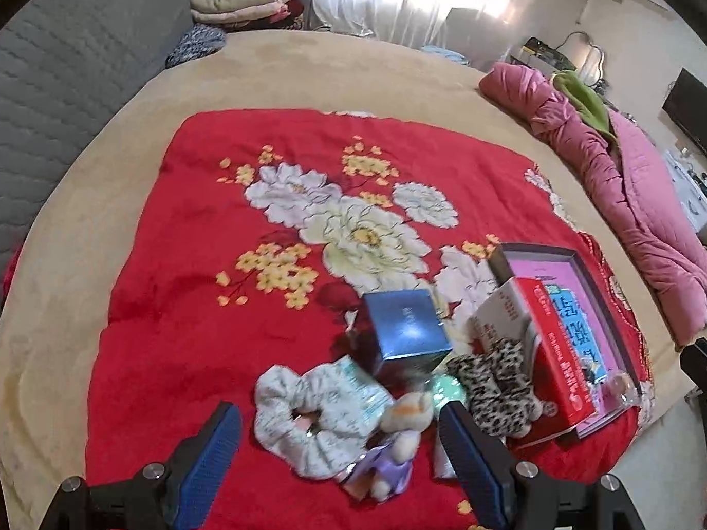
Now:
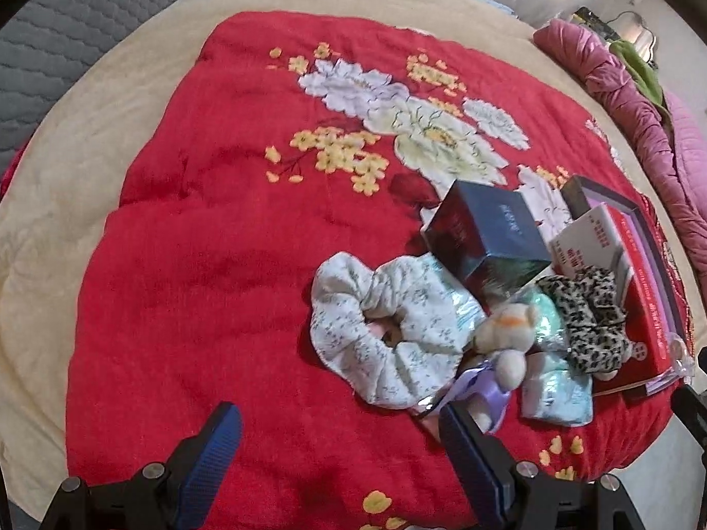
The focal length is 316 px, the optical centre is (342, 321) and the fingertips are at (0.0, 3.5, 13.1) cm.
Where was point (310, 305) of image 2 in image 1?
[255, 406]
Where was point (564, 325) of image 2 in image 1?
[468, 400]
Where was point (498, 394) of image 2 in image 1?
[392, 467]
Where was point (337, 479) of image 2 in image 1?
out of view
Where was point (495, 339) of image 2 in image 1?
[393, 425]
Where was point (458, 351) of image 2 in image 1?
[363, 435]
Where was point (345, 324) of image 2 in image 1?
[277, 422]
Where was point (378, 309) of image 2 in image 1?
[304, 408]
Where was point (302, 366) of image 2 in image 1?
[252, 451]
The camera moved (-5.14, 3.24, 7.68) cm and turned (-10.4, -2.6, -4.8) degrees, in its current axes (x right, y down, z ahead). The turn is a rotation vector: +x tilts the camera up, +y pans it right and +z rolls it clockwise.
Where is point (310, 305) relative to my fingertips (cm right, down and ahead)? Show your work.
In image 1: (255, 406)
Lens distortion: too large to triangulate
Depth ≈ 22.3 cm
Right of the camera = (x - centre x) × depth / focal length = (310 - 342) × 22.3 / 316 = -2.3 cm
Down from the camera = (y - centre y) × depth / focal length = (305 - 321) × 22.3 / 316 = -1.1 cm
From the fingertips = (right, down, depth) - fingertips = (-2.3, -1.1, 22.3) - (0.0, 3.5, 13.1) = (-2.3, -4.6, 9.2) cm
Would the fingertips close on that exact spot? no
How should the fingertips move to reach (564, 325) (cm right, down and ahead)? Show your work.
In image 1: (468, 400)
Lens distortion: too large to triangulate
Depth ≈ 21.5 cm
Right of the camera ≈ 18.4 cm
Down from the camera ≈ 0.4 cm
From the fingertips = (right, down, depth) - fingertips = (18.4, 0.4, 21.5) - (0.0, 3.5, 13.1) = (18.4, -3.1, 8.4) cm
Would the fingertips close on that exact spot? no
